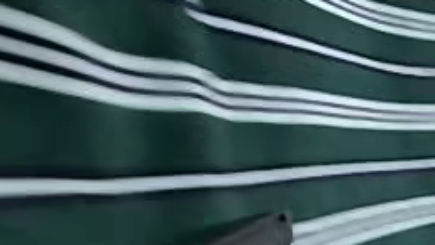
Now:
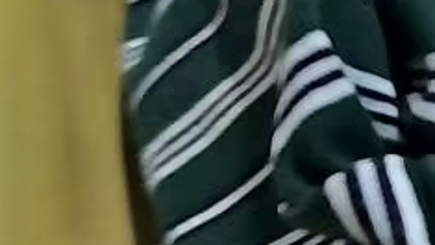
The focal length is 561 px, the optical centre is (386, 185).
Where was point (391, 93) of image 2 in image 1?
moved
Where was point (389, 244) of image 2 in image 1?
moved
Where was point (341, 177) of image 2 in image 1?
moved
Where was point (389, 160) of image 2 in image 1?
moved
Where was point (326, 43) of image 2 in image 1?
moved
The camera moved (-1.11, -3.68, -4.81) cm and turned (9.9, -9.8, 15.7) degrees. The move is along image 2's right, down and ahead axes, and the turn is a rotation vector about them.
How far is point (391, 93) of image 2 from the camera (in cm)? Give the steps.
Match in image 1: it moved, so can't triangulate
Estimated depth ≈ 9.0 cm
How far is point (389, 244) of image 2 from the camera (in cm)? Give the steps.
Match in image 1: it moved, so can't triangulate
Estimated depth ≈ 7.4 cm
